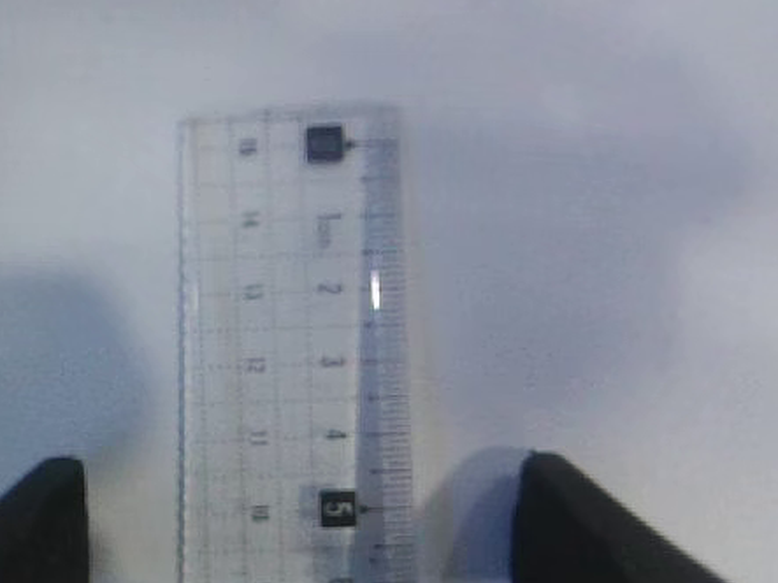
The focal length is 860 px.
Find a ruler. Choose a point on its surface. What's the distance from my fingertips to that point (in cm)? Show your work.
Where the fingertips would meet: at (302, 517), depth ~ 12.0 cm
Ruler: at (297, 564), depth ~ 12.2 cm
Forward = object depth - fingertip depth = 12.2 - 12.0 = 0.2 cm
Right of the fingertips ~ -0.1 cm
Down from the fingertips ~ 0.7 cm
Distance = sqrt(forward**2 + right**2 + down**2) = sqrt(0.2**2 + (-0.1)**2 + 0.7**2) = 0.7 cm
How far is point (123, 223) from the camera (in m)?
0.118
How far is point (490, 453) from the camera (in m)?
0.120
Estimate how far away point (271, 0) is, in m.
0.115
